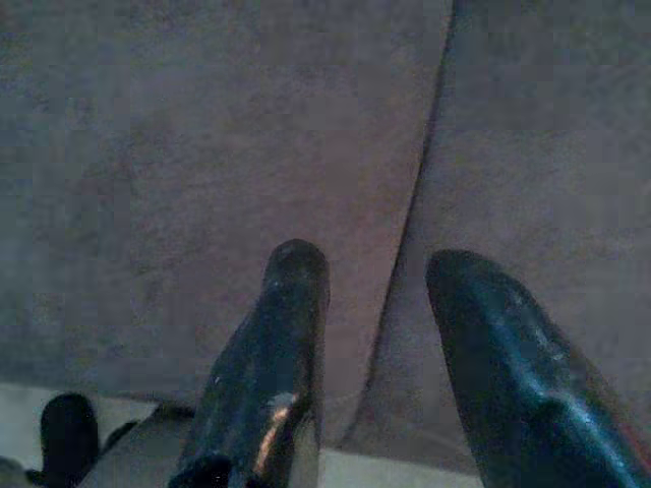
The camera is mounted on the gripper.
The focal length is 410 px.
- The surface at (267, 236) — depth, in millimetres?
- 227 mm.
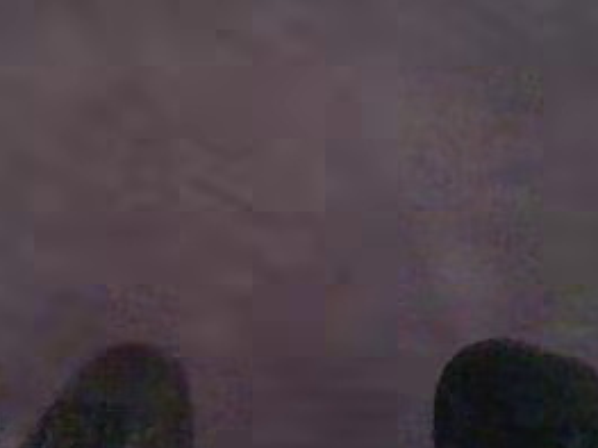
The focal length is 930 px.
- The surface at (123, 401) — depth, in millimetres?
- 77 mm.
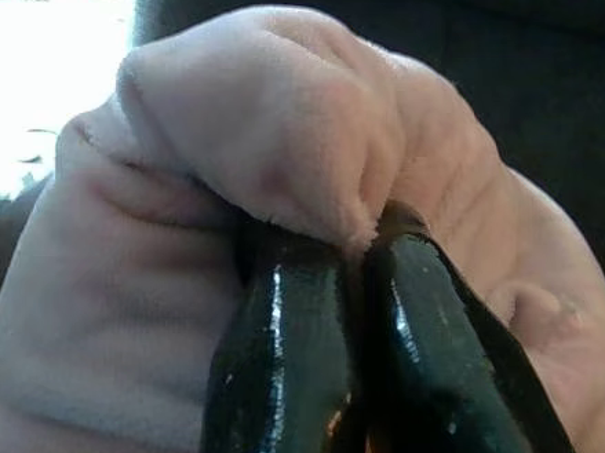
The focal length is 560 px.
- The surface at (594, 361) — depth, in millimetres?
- 109 mm.
